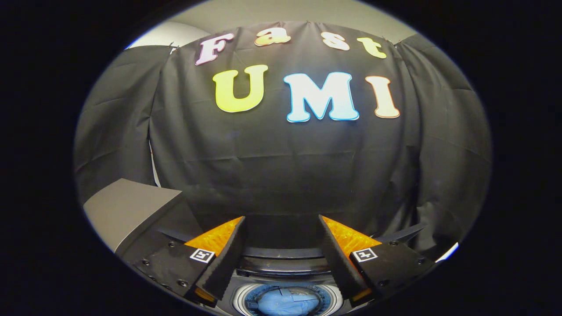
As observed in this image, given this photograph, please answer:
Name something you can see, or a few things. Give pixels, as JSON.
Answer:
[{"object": "drum", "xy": [326, 300]}, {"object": "washing machine lid", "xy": [288, 300]}, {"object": "top-loading washing machine", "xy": [286, 263]}, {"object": "small square black-and-white marker", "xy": [202, 255]}]

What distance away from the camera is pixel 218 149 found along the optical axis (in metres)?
0.71

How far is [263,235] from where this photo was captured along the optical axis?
83.7 cm

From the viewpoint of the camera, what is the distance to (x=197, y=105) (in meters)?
0.64

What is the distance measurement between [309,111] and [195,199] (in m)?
0.87

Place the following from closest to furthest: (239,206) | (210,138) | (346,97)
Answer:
(346,97)
(210,138)
(239,206)

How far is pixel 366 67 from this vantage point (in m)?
0.53

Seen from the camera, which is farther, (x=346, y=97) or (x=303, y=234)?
(x=303, y=234)

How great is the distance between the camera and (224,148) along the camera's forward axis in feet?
2.33

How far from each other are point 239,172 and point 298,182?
31.7cm

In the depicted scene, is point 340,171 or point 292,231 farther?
point 292,231

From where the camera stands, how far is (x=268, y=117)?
0.67 metres

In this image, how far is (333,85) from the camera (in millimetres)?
585

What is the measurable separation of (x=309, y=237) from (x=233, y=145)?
796 millimetres

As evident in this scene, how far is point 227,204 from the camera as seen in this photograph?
782 mm

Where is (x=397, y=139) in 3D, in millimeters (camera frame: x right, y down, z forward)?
(641, -162, 624)

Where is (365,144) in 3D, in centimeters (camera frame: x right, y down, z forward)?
(41.0, -11.5, 65.2)

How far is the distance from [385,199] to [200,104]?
4.306 feet
